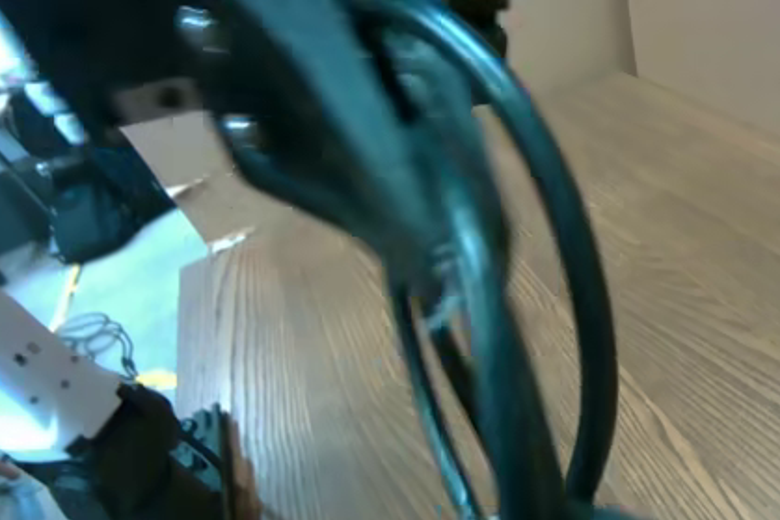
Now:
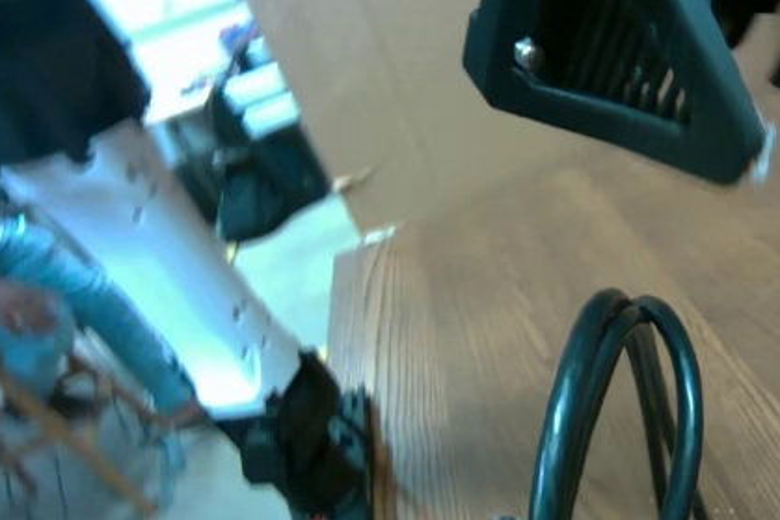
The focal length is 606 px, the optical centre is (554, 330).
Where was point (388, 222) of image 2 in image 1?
[236, 228]
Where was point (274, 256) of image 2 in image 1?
[129, 270]
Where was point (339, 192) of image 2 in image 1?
[176, 200]
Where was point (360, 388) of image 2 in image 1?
[214, 406]
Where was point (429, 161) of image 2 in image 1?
hidden
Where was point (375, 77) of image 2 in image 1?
hidden
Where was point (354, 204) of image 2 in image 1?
[193, 211]
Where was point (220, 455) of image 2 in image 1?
hidden
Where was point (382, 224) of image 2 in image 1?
[230, 230]
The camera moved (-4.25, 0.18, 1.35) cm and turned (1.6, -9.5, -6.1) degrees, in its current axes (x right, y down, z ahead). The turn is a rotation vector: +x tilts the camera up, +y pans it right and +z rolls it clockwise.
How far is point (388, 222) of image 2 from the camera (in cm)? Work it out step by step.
Match in image 1: (236, 228)
Lens distortion: small
Corrected for the turn = (236, 228) rotated by (-1.6, 9.5, 6.1) degrees = (366, 226)
Disparity in x = 366 - 388 = -22 px
Pixels from centre = 366 - 554 = -188 px
Depth = (focal length * move right - pixels from centre * move ahead) / disparity = (606 * (-4.25) - (-188) * 1.35) / (-22) = (-2575.5 - (-253.8)) / (-22) = -2321.7 / (-22) = 105.5 cm
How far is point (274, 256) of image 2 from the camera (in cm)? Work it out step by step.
Match in image 1: (129, 270)
Lens distortion: small
Corrected for the turn = (129, 270) rotated by (-1.6, 9.5, 6.1) degrees = (272, 256)
Disparity in x = 272 - 274 = -2 px, too small to triangulate
Estimated depth ~ 355.7 cm
